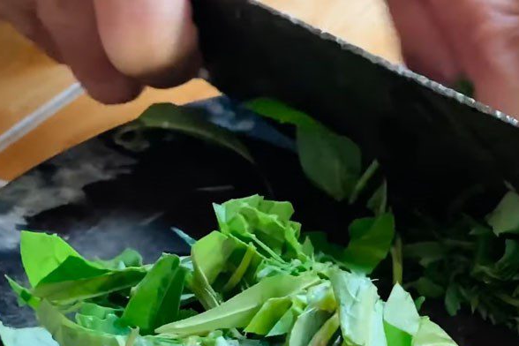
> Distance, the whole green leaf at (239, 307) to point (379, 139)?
0.090m or so.
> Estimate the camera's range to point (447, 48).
The camera is 0.443m from point (447, 48).
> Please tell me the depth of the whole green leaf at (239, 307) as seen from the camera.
Roughly 0.342m.
